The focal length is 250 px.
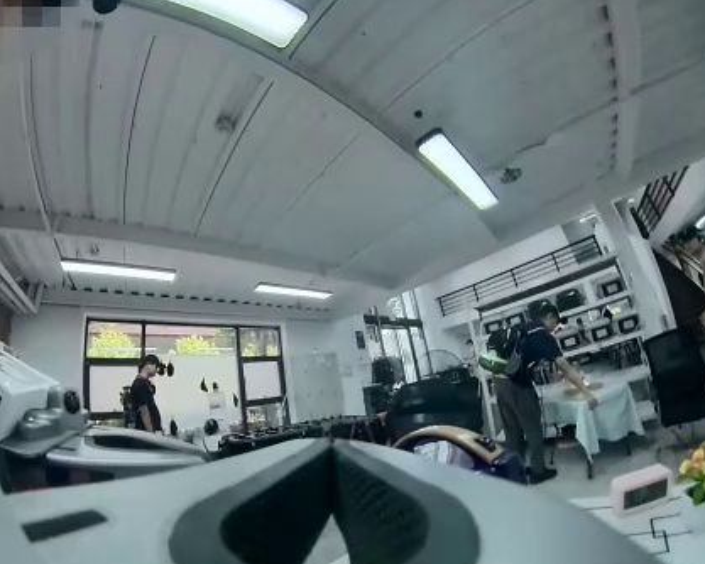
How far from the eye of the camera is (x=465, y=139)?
1.98m

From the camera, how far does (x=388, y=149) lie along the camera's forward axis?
1768mm

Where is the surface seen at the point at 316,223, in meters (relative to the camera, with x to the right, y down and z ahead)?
(-0.377, -0.633, 2.735)

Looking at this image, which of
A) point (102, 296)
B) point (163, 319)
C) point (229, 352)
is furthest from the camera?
point (229, 352)

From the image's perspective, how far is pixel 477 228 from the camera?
3.28 meters

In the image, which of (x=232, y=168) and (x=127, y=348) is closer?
(x=232, y=168)

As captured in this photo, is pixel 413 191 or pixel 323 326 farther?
pixel 323 326

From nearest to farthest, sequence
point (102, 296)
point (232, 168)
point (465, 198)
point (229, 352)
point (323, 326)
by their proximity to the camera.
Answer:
1. point (232, 168)
2. point (465, 198)
3. point (102, 296)
4. point (229, 352)
5. point (323, 326)

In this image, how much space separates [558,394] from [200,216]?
3.82 metres

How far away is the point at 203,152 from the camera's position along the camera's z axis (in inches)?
64.14

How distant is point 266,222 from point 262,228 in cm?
12.3

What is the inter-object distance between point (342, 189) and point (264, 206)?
2.436 ft

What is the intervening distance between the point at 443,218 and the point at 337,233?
4.269ft

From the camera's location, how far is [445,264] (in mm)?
3984

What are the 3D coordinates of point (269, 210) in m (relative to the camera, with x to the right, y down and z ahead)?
(-0.789, -0.708, 2.389)

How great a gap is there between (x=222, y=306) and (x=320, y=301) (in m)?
1.81

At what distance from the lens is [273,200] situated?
2.27m

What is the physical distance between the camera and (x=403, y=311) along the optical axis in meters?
5.32

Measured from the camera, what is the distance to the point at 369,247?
338.9 centimetres

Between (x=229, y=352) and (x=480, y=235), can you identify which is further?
(x=229, y=352)

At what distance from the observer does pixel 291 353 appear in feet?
14.75

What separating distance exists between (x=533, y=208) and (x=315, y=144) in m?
2.92

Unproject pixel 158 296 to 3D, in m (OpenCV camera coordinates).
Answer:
(-3.059, 0.148, 3.420)
